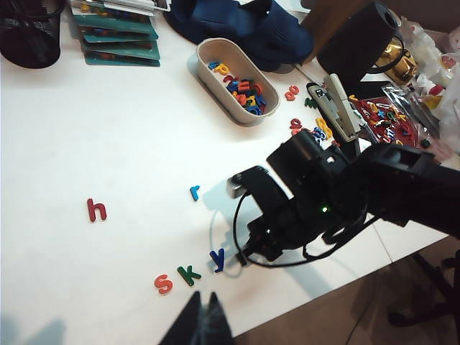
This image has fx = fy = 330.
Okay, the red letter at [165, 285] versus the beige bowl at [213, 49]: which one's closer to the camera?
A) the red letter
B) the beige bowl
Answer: A)
